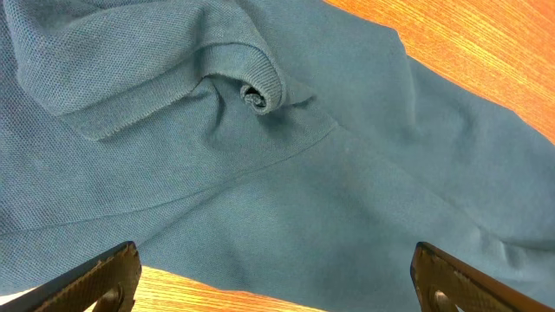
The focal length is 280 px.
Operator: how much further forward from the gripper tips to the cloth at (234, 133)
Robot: Around 11.9 centimeters.
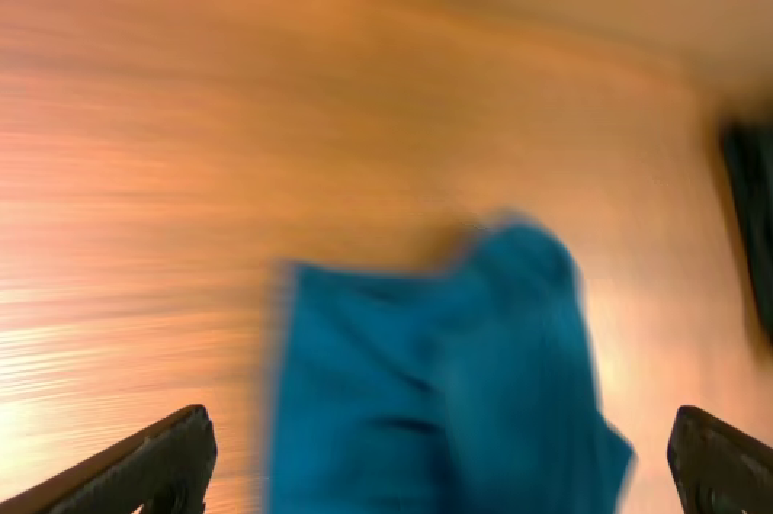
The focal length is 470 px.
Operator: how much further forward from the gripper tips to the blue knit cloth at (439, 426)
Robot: Around 13.3 centimeters.
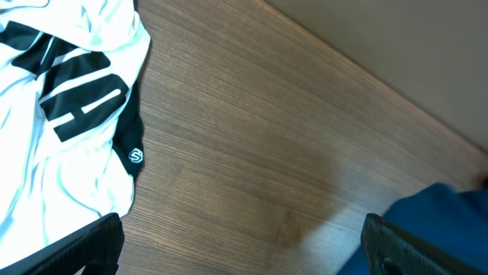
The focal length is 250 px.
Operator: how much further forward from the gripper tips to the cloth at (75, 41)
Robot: Around 20.3 centimeters.
